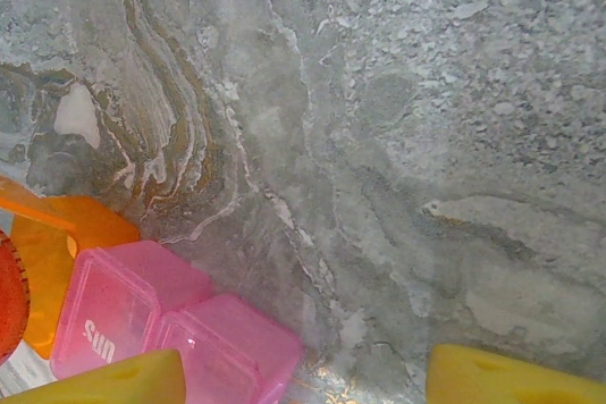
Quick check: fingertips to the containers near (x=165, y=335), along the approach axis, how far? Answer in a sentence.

The fingertips would draw level with the containers near (x=165, y=335) after a forward move of 7 millimetres.

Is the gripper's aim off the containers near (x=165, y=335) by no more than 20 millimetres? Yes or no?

no

